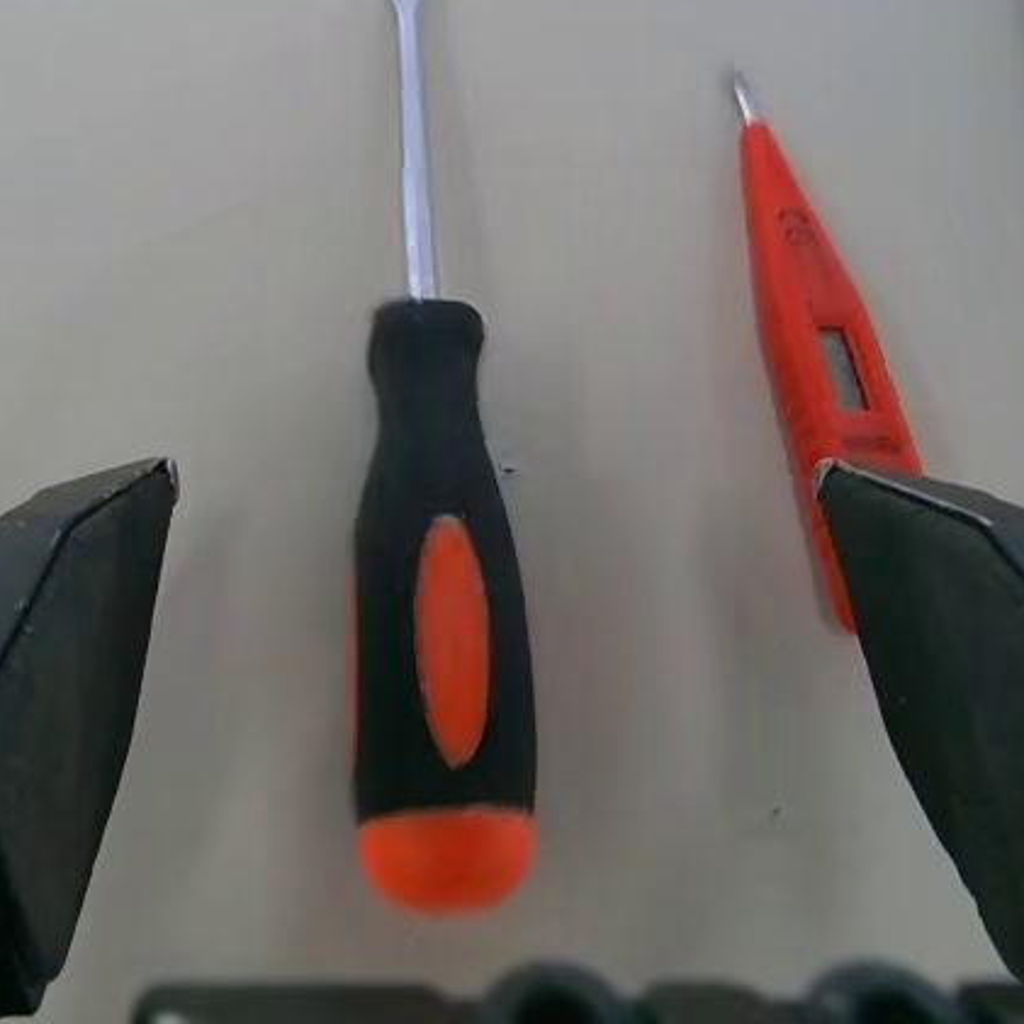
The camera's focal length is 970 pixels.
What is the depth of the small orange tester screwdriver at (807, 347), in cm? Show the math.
Physical size ≈ 1.8 cm
Edges: (768, 360), (872, 327)
Size in the image = sqrt((872 - 768)^2 + (360 - 327)^2) = 109 px
Distance = focal length * physical size / size in the image = 970 * 1.8 / 109 = 16.0 cm
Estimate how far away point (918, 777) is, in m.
0.082
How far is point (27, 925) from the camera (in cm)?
6.5
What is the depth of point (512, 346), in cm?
16.3
